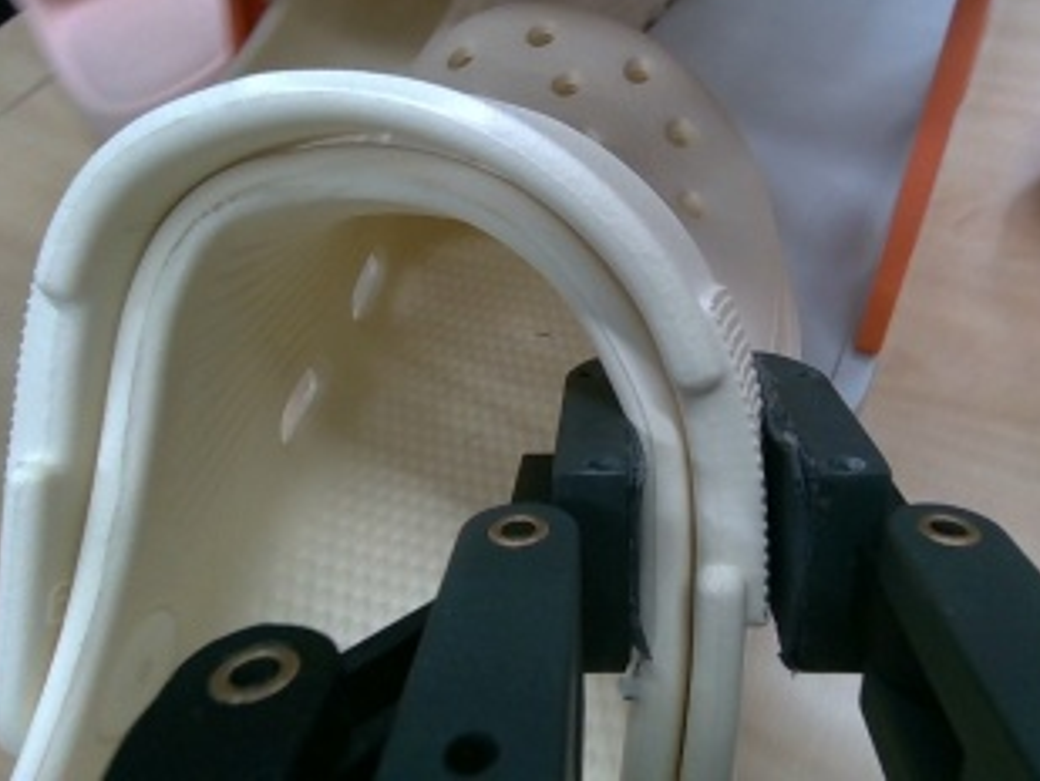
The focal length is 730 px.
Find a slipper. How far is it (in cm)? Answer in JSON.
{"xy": [351, 250], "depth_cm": 14.8}
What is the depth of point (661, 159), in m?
0.167
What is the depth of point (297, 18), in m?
0.242
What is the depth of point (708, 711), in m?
0.081
